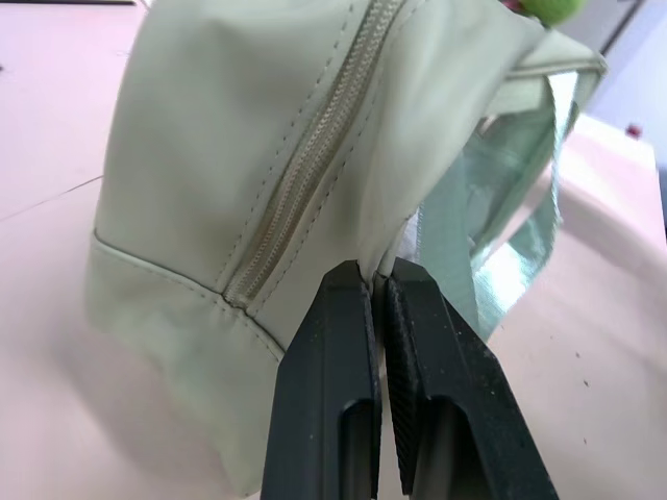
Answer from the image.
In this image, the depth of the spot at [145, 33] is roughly 10.4 cm.
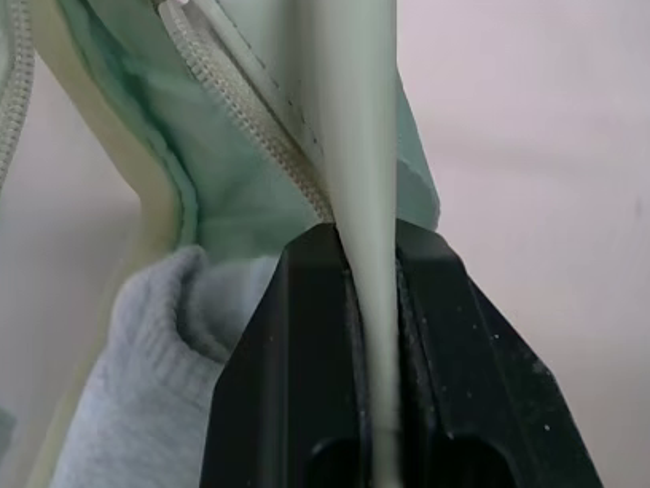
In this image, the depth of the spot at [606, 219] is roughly 23.8 cm.
